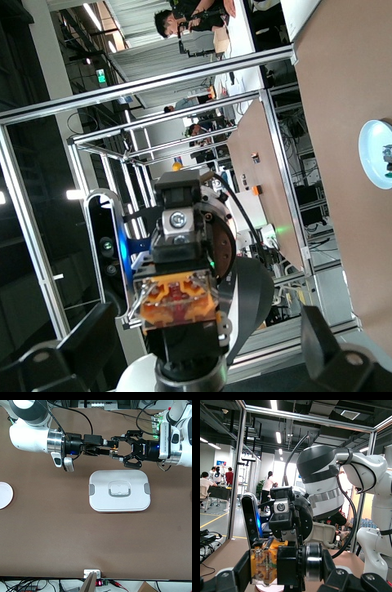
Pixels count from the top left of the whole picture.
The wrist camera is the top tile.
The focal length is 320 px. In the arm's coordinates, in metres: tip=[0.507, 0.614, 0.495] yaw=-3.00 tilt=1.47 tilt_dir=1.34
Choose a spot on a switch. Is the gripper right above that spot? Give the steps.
Switch: at (176, 298)
Where the gripper would land: (210, 312)
Offset right in the picture ≈ -0.011 m
Offset up in the picture ≈ 0.015 m
Picture right, in the arm's axes = (cos(yaw), sin(yaw)) = (cos(-3.00), sin(-3.00)) = (-0.990, -0.141)
Picture up, in the arm's axes = (-sin(yaw), cos(yaw)) = (0.141, -0.990)
Move = offset right * picture right + offset up * picture up = -0.011 * (-0.990, -0.141) + 0.015 * (0.141, -0.990) = (0.013, -0.013) m
New position = tip + move = (0.507, 0.614) + (0.013, -0.013) = (0.520, 0.601) m
Length of the move = sqrt(0.013^2 + (-0.013)^2) = 0.018 m
Lined up (within 0.02 m)? 0.018 < 0.02, so yes
